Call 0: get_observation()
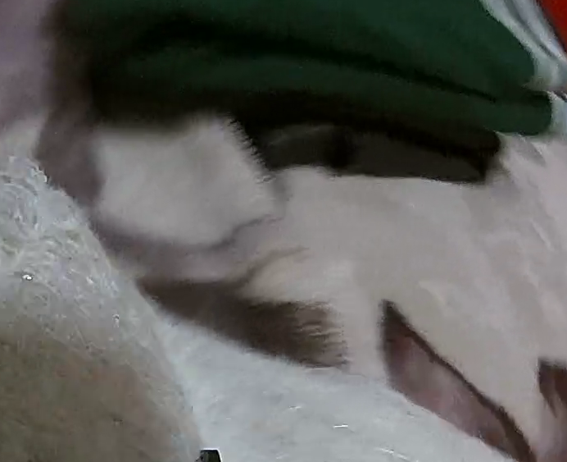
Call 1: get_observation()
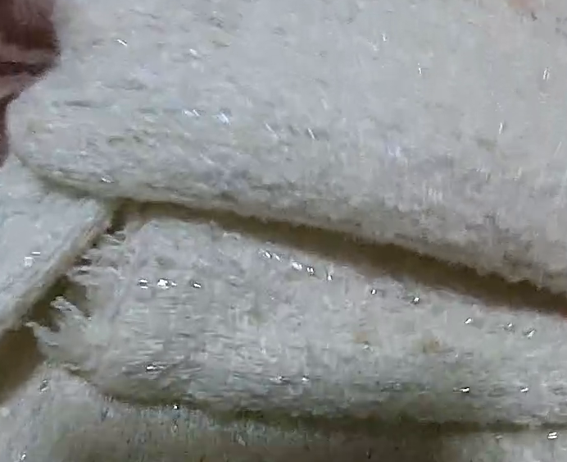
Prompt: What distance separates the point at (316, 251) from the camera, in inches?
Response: 4.1 in.

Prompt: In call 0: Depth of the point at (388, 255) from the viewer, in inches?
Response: 9.5 in.

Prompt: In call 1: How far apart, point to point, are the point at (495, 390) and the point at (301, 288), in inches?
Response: 1.9 in.

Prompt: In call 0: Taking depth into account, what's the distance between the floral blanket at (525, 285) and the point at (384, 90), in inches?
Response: 6.1 in.

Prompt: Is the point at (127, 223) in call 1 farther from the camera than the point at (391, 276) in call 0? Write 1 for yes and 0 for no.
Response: 0

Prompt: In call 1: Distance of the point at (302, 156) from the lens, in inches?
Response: 3.8 in.

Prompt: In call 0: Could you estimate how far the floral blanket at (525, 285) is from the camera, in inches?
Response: 11.6 in.

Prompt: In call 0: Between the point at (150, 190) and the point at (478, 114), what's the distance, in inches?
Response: 7.0 in.

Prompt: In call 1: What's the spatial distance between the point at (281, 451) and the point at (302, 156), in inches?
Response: 2.4 in.

